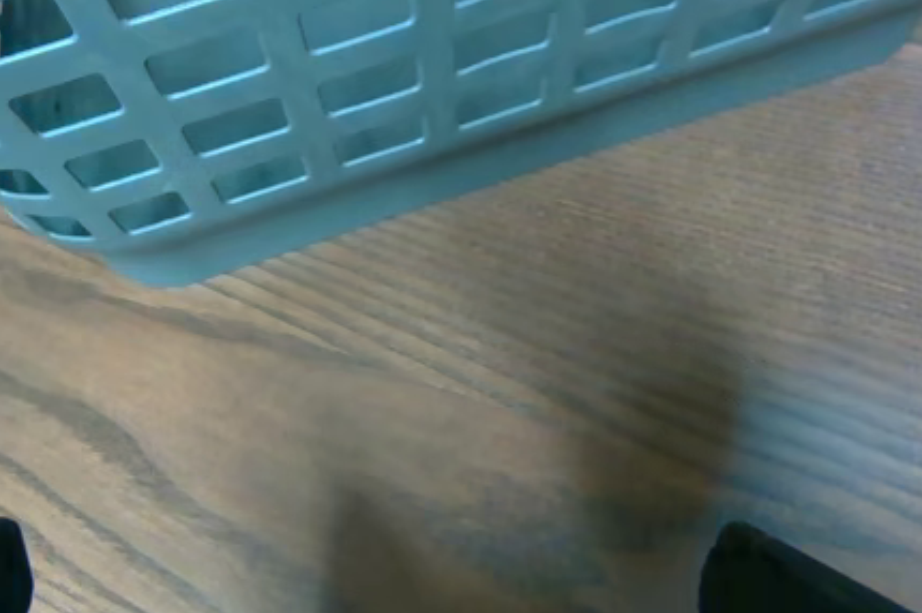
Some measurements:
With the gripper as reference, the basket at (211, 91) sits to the left.
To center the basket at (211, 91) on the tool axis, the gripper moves 3.4 centimeters left and 4.8 centimeters up.
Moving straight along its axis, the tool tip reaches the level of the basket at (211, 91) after 9.7 centimeters.
